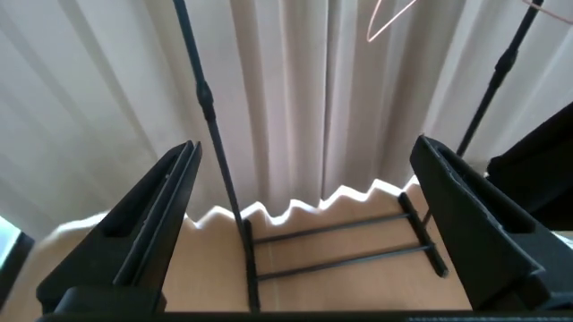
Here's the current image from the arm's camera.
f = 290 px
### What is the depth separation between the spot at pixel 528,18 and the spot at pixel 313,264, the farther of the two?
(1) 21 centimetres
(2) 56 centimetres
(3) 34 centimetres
(2) 56 centimetres

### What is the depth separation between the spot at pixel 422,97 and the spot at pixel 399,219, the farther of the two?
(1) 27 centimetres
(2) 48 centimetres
(1) 27 centimetres

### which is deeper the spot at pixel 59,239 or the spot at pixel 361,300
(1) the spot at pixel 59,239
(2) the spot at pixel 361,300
(1) the spot at pixel 59,239

